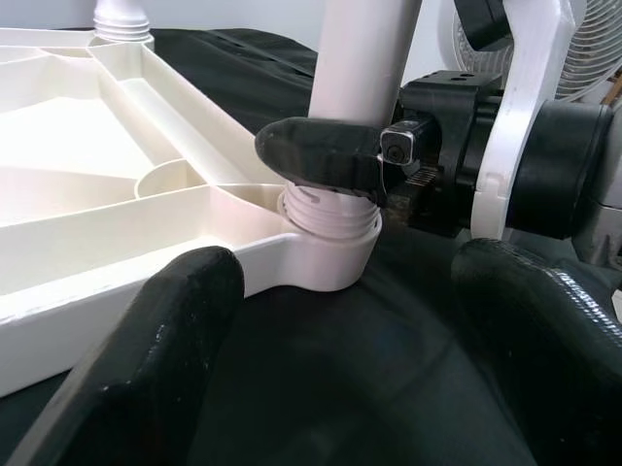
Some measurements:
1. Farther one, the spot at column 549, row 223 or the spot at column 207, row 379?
the spot at column 549, row 223
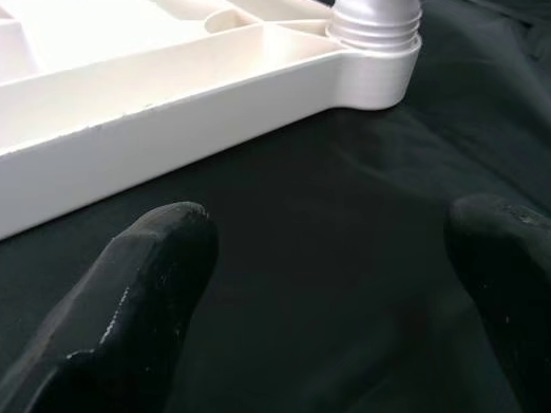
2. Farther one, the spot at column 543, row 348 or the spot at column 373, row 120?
the spot at column 373, row 120
